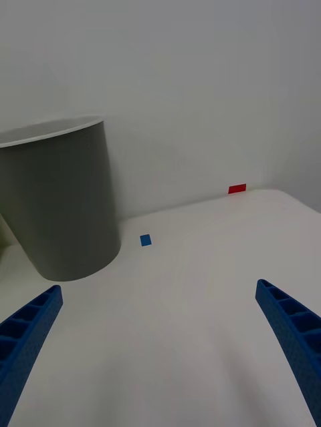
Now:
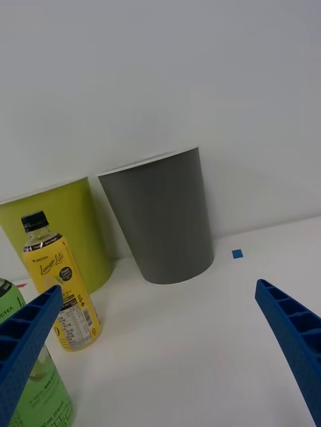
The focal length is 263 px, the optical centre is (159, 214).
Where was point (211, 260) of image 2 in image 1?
[118, 248]
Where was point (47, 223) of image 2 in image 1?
out of view
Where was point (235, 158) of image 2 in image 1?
[145, 132]
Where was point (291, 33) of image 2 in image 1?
out of view
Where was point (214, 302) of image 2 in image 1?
[120, 304]
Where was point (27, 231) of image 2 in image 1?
out of view
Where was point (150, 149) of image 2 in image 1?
[41, 112]
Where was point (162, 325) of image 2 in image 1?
[59, 340]
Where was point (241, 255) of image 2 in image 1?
[149, 242]
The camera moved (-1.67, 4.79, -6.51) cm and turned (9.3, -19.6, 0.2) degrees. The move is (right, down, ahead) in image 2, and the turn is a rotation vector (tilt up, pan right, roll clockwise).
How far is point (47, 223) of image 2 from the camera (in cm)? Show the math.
In image 1: out of view, so can't triangulate
Estimated depth ≈ 36.5 cm
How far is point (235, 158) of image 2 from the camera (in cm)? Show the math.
In image 1: (145, 132)
Lens distortion: small
With the camera's turn undone = (145, 132) rotated by (-9.3, 19.6, -0.2) degrees = (236, 175)
Shift in y = 175 - 158 = 17 px
Pixels from centre = 175 - 214 = -39 px
Depth = (focal length * move down - pixels from centre * move ahead) / shift = (263 * 4.79 - (-39) * (-6.51)) / 17 = (1259.77 - 253.89) / 17 = 1005.88 / 17 = 59.2 cm
